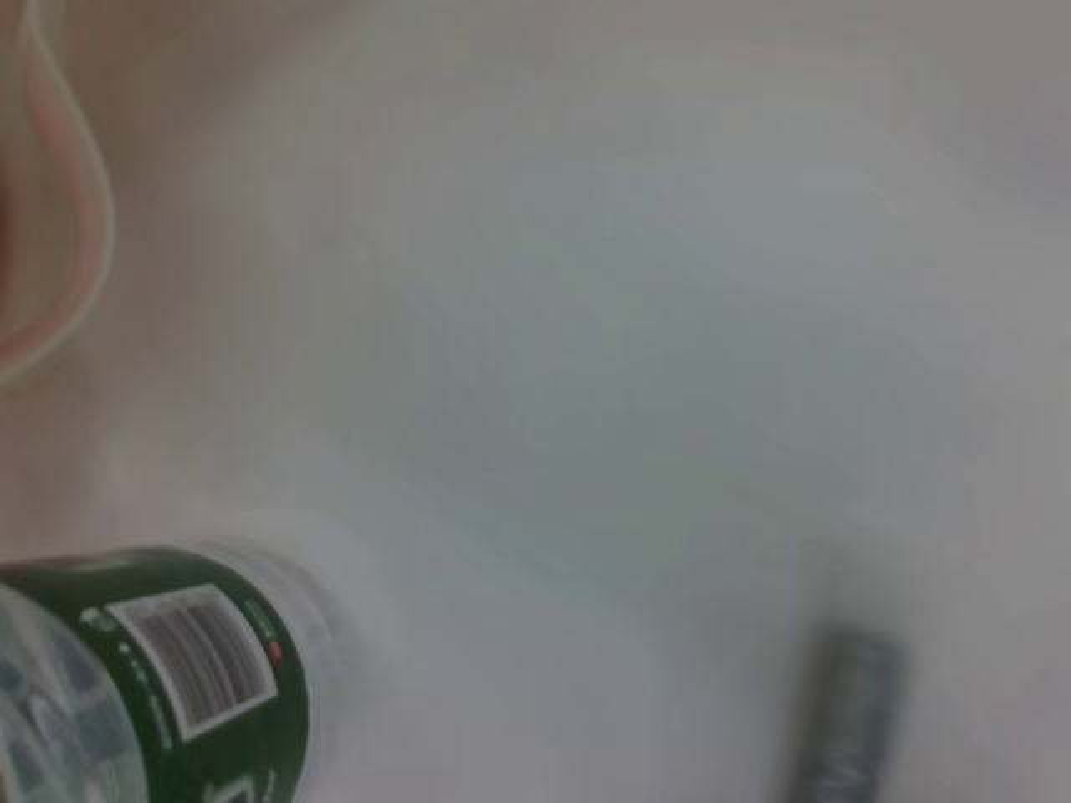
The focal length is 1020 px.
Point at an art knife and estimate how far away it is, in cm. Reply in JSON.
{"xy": [845, 711], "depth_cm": 18.1}
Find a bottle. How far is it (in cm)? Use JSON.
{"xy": [159, 678], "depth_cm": 13.2}
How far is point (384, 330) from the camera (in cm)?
20.2
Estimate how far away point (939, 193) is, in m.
0.19
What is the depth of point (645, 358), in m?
0.19
